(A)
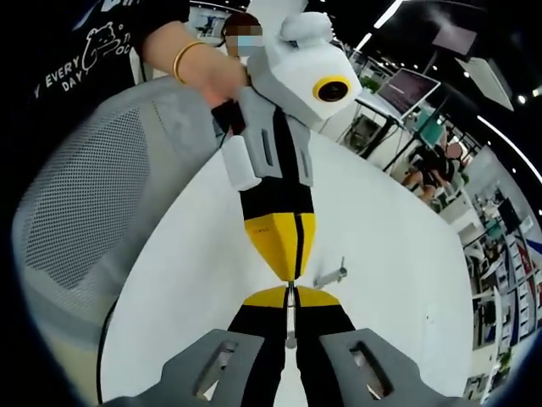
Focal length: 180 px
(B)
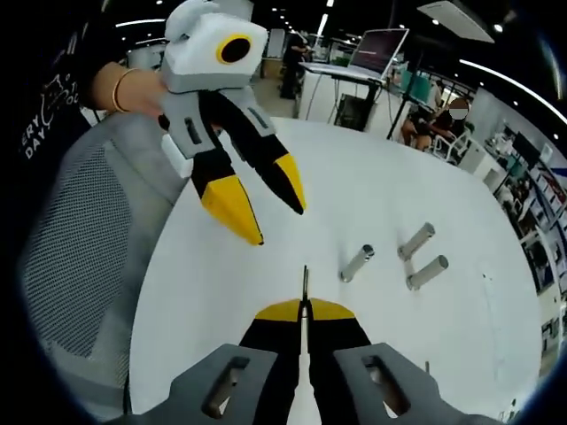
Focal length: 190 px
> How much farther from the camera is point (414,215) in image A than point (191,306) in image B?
32.5 cm
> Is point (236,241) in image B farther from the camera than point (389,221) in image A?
nope
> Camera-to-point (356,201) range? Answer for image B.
approximately 29.9 cm
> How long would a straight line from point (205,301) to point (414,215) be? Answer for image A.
approximately 62.1 cm
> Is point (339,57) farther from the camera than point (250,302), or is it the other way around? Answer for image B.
point (339,57)
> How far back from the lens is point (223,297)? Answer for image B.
approximately 17.3 cm
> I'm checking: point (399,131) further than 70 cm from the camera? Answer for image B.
yep
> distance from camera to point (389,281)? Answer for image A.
approximately 29.2 cm
